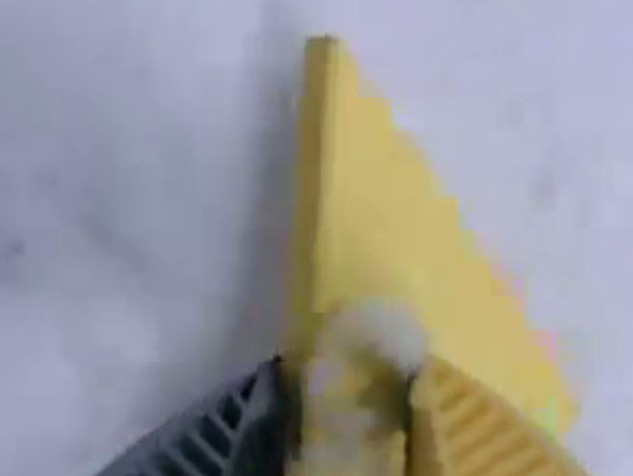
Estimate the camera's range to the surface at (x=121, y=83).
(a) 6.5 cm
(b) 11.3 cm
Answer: (b)
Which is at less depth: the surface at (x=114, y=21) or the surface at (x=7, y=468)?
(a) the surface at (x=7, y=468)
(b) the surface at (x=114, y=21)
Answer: (b)
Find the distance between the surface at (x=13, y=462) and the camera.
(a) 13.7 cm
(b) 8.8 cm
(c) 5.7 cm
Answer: (a)
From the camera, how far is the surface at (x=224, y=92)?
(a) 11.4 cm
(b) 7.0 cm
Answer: (a)
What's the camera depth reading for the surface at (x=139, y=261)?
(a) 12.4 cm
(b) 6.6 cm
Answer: (a)
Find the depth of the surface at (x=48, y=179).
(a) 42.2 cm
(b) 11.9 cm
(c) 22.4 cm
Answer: (b)
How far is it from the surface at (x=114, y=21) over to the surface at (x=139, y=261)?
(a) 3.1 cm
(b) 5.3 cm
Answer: (a)
